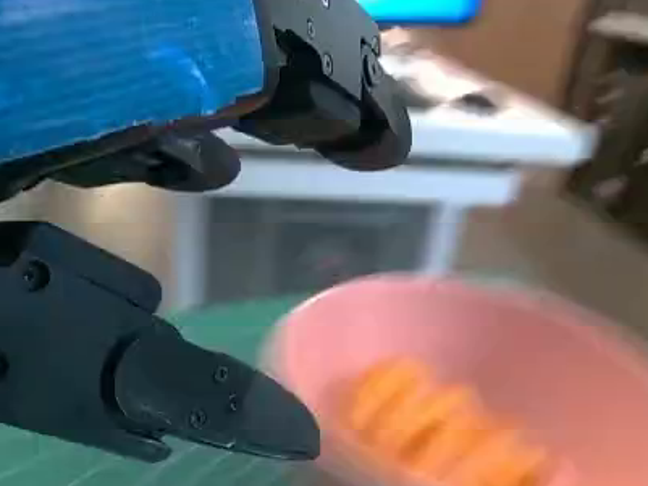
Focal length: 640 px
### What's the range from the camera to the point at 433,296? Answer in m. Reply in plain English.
Seen from the camera, the point at 433,296 lies at a depth of 0.391 m.

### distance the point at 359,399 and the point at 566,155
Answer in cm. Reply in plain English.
The estimated distance from the point at 566,155 to the point at 359,399 is 90.0 cm.

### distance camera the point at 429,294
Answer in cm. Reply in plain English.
Looking through the camera, the point at 429,294 is about 39.1 cm away.

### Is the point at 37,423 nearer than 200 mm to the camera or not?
yes

